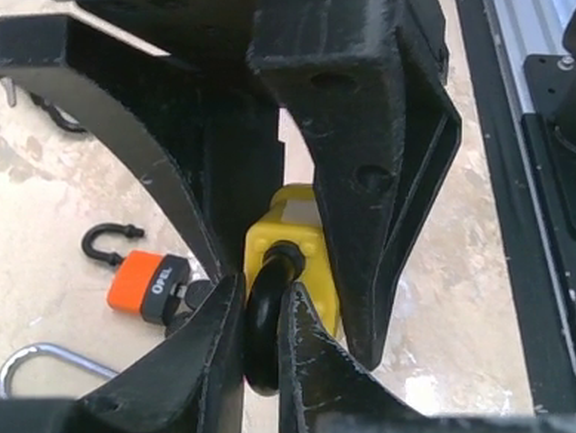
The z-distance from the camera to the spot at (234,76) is 5.9 inches.
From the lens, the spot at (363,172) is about 4.7 inches away.
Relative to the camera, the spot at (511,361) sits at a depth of 14.9 inches.
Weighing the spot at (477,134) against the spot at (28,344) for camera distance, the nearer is the spot at (28,344).
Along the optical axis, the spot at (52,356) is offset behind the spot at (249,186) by 7.7 inches.
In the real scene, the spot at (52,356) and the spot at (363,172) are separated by 12.4 inches, point to point.
